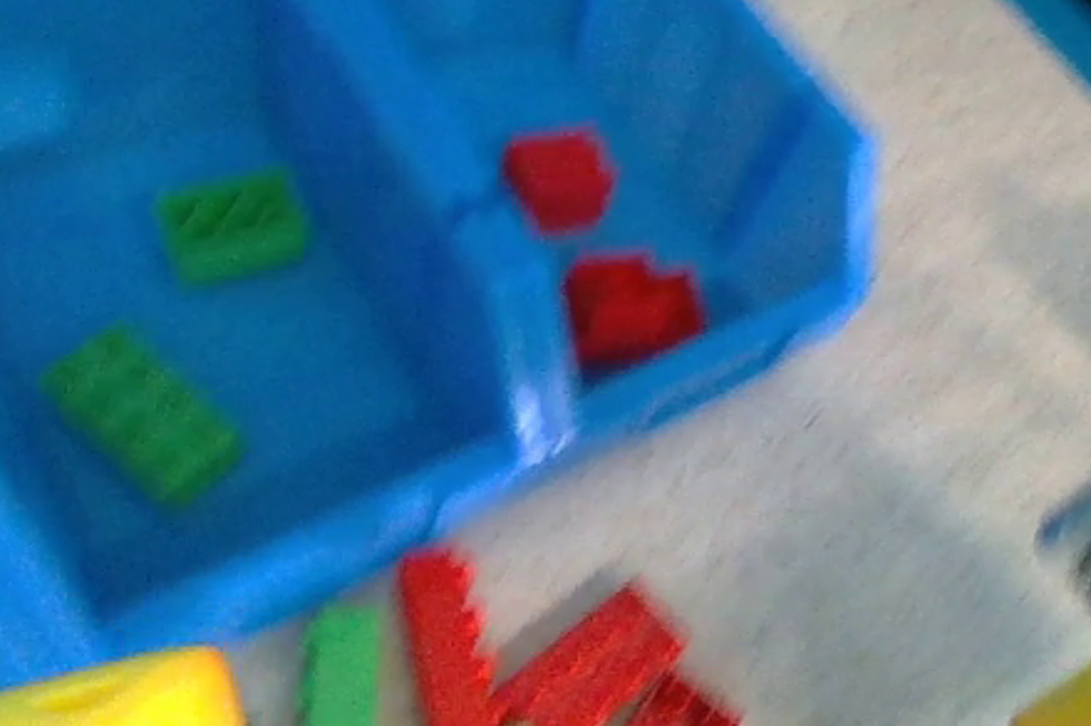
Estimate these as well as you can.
width of the green brick located at (115, 390) ... 1.3 inches.
the green brick located at (115, 390) z distance from camera ... 13.0 inches.
the blue bin located at (350, 18) observed depth ... 12.8 inches.
